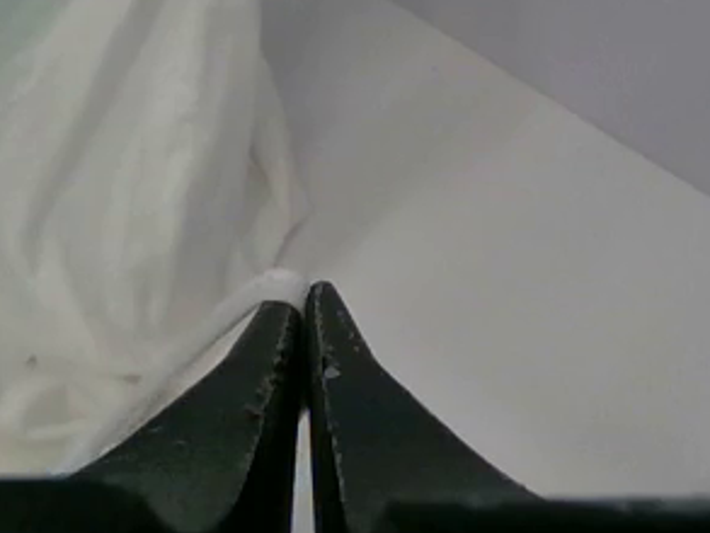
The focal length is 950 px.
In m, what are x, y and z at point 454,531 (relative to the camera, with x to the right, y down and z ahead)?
(0.003, 0.009, 0.034)

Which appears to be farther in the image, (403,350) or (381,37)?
(381,37)

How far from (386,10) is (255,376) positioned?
67.3cm

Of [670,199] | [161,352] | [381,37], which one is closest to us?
[161,352]

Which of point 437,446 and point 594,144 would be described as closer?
point 437,446

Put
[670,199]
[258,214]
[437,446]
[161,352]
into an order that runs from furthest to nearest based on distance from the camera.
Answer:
[670,199], [258,214], [161,352], [437,446]

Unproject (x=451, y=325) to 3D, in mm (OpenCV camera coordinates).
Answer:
(61, 37, 611)

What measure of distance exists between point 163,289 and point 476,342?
0.204 metres

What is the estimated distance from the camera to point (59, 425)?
49.6 centimetres

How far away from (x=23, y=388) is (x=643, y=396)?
36.8 centimetres

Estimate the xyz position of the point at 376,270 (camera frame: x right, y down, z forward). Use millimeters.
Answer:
(14, 1, 624)

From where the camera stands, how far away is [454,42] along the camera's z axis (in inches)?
28.92

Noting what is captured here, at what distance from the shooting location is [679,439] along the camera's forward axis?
1.947 ft

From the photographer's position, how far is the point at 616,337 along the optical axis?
0.623m

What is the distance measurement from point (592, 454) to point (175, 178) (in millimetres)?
295

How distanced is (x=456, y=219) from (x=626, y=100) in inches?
6.02

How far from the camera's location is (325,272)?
61.7cm

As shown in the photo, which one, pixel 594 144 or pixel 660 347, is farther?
pixel 594 144

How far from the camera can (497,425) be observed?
581mm

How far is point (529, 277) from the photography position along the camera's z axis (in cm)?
63.6

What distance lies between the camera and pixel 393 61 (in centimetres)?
71.6

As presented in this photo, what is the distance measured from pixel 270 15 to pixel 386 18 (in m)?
0.092

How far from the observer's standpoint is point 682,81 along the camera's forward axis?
24.98 inches
